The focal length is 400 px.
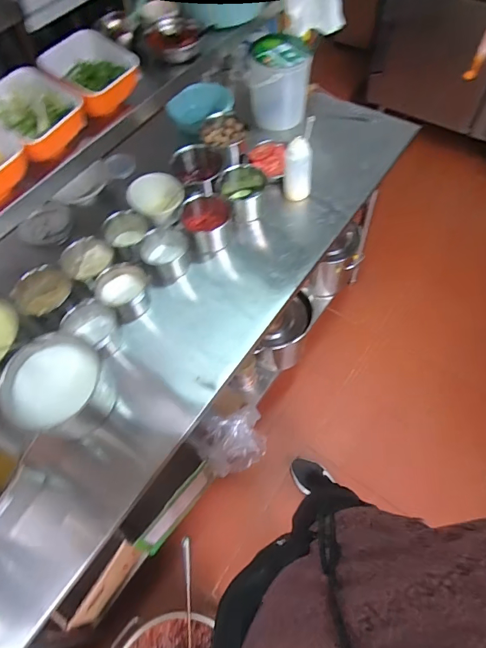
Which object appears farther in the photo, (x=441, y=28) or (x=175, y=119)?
(x=441, y=28)

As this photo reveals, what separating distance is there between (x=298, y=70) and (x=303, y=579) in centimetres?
130.3

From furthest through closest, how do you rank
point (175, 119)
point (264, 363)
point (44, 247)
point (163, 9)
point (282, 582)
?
point (264, 363) → point (175, 119) → point (44, 247) → point (163, 9) → point (282, 582)

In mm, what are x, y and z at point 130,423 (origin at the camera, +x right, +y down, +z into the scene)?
(-254, 223, 911)

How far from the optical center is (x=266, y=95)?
1.230 meters

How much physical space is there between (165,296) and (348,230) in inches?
32.18

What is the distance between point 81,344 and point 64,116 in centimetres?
47.2

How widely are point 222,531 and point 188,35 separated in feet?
5.059

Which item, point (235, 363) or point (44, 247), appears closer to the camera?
point (235, 363)

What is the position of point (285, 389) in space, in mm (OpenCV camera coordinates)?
(180, 278, 1712)

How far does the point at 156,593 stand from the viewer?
1323mm

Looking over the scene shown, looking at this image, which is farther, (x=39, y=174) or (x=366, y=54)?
(x=366, y=54)

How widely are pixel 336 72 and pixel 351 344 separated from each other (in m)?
1.611

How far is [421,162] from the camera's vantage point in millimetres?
1946

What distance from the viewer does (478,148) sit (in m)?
2.012

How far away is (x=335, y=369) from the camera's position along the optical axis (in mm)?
1759

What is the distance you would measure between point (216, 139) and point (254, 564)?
109.7 cm

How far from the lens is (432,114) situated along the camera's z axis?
2.170 metres

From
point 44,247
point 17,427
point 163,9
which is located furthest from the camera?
point 44,247

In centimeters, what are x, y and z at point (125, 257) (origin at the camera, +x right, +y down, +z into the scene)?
(-30.6, -17.4, 105.7)

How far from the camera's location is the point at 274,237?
46.83 inches

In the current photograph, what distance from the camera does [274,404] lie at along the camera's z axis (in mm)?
1676

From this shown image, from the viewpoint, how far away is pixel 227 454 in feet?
3.922
